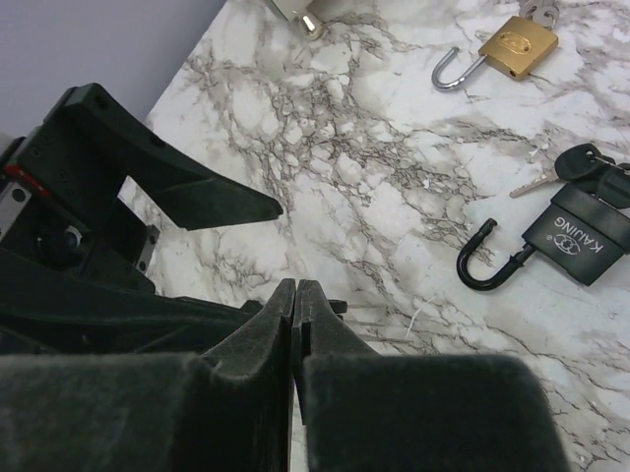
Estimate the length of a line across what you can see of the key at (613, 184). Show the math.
True size ≈ 2.6 cm
Edge pixels: (613, 166), (613, 206)
Apparent size = 206 − 166 = 40 px
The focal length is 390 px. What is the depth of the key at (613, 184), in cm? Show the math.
Distance from the camera = focal length × true size / apparent size = 390 × 2.6 / 40 = 25.4 cm
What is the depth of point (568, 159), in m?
0.28
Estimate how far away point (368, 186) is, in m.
0.37
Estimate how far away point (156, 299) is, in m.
0.17
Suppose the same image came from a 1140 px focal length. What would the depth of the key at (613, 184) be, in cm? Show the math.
Distance from the camera = focal length × true size / apparent size = 1140 × 2.6 / 40 = 74.1 cm
